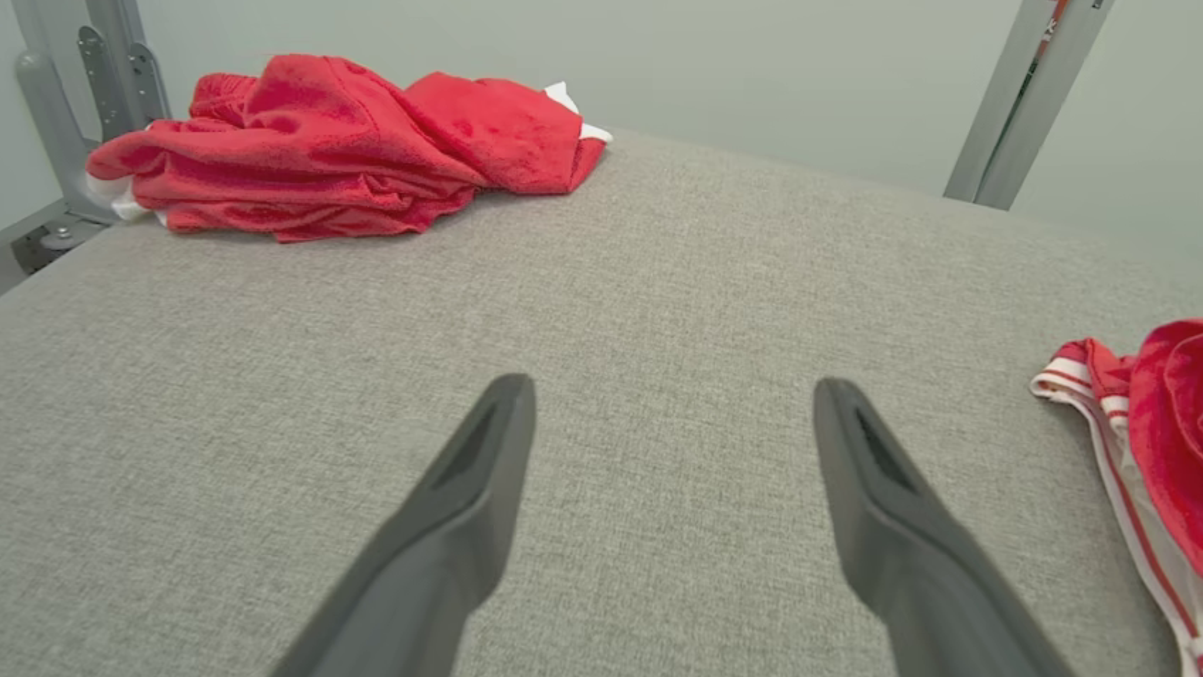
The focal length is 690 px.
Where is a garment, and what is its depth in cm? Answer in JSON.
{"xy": [315, 152], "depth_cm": 27.6}
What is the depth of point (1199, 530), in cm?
19.5
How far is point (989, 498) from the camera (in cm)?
23.4
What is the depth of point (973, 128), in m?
0.702
